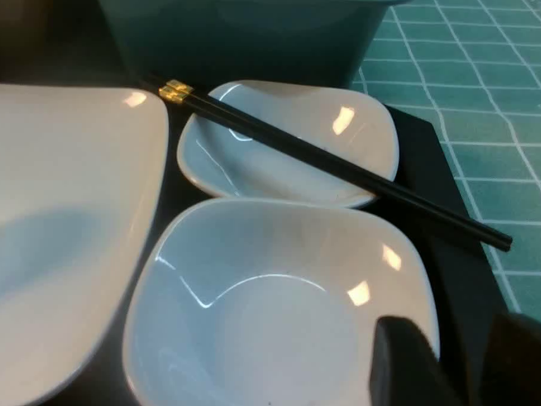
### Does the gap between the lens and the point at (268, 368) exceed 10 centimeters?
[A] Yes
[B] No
[A] Yes

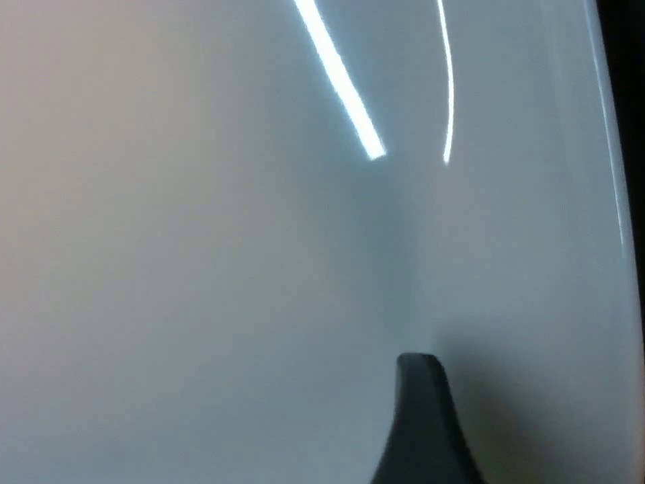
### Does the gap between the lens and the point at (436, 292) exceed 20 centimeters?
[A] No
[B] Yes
[A] No

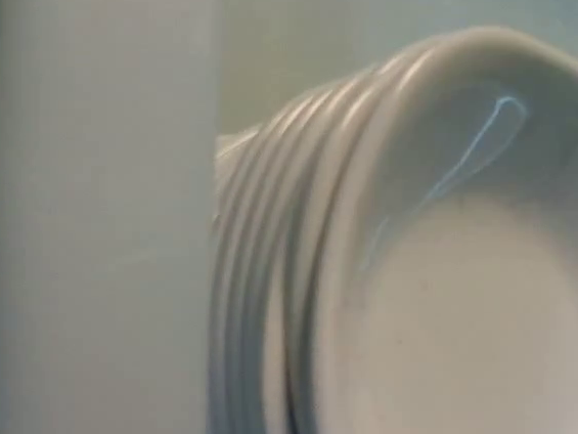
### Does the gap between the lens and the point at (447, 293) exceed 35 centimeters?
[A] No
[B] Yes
[A] No

